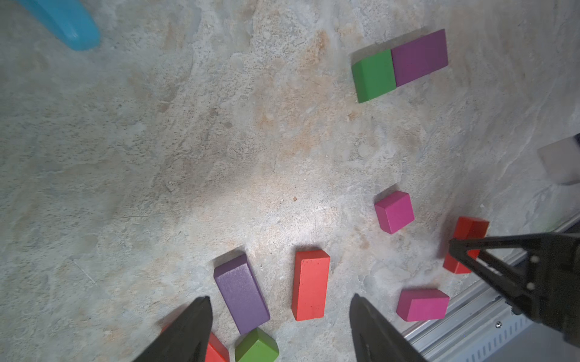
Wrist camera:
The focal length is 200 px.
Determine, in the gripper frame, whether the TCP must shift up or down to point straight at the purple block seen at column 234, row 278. Down
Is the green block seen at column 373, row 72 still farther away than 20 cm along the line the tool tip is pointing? No
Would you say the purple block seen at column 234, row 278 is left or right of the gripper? Left
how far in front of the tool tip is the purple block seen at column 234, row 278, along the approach Around 5.4 cm
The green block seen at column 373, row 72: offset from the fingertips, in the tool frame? Right: 7.4 cm, up: 9.4 cm, forward: 12.3 cm
